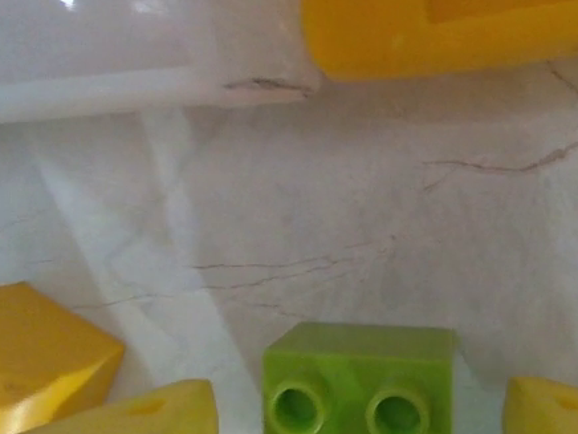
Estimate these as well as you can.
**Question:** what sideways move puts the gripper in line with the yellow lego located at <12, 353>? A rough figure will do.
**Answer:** left 68 mm

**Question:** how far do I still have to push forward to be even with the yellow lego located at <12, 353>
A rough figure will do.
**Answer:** 11 mm

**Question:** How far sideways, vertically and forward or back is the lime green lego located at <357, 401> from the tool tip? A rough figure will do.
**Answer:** left 0 mm; up 9 mm; back 8 mm

